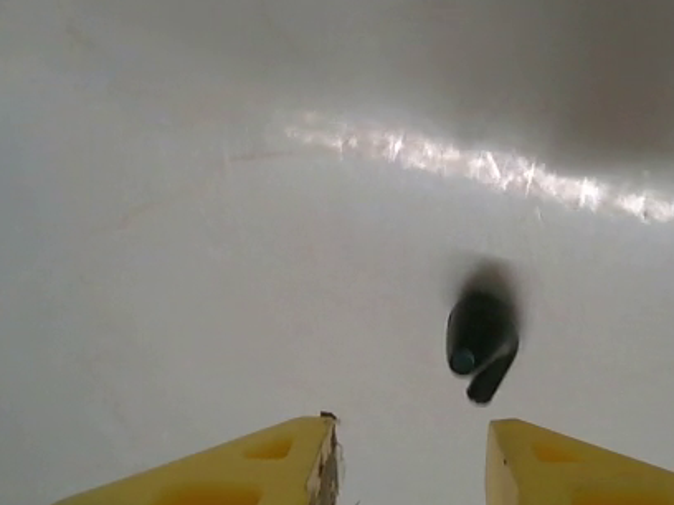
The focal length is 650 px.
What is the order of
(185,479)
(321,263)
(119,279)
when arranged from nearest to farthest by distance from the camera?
(185,479), (321,263), (119,279)

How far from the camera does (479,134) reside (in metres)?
0.11

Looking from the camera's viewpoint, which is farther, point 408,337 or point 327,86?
point 408,337

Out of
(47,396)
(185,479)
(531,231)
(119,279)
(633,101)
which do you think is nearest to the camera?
(185,479)

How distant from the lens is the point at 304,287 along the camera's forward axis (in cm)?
14.7

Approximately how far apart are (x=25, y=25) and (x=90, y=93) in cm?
1.7

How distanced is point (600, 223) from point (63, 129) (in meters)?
0.11

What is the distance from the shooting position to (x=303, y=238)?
0.453ft

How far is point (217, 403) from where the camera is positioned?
0.19 m

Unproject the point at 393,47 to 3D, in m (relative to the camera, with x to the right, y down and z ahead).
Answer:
(0.009, -0.034, 0.104)

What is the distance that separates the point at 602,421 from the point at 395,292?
55mm

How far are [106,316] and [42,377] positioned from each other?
1.97 inches

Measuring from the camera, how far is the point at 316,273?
0.469 ft

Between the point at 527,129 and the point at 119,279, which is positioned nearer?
the point at 527,129

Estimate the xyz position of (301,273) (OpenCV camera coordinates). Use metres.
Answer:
(-0.007, 0.004, 0.145)

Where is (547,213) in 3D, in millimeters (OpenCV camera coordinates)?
(38, -7, 114)

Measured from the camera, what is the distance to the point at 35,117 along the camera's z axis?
143 mm

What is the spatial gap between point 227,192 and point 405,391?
6.4cm

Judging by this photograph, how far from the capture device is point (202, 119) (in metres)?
0.13

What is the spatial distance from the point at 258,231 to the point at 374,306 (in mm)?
30

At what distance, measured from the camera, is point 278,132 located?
0.405 feet

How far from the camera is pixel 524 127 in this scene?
10.5 centimetres
